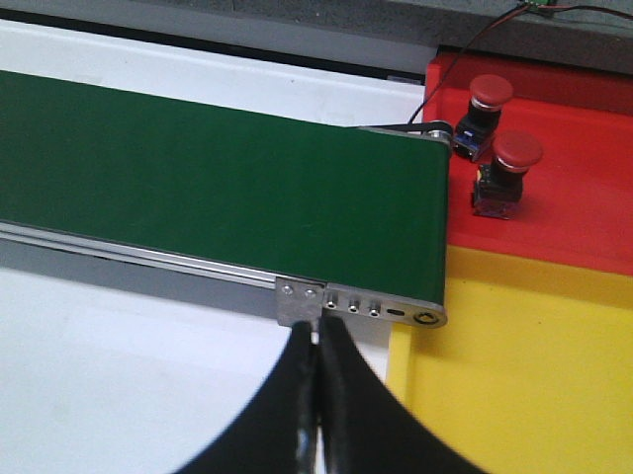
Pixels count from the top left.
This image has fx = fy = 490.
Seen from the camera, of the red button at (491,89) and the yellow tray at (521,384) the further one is the red button.
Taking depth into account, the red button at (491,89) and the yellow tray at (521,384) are 10 in apart.
